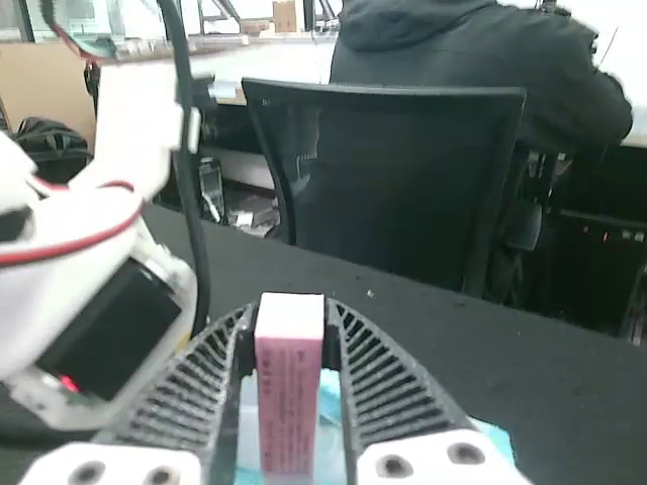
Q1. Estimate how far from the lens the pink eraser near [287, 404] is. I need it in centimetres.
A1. 12.9 cm.

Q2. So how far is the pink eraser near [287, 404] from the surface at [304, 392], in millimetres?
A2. 7 mm.

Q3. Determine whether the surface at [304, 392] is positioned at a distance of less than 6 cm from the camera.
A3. No.

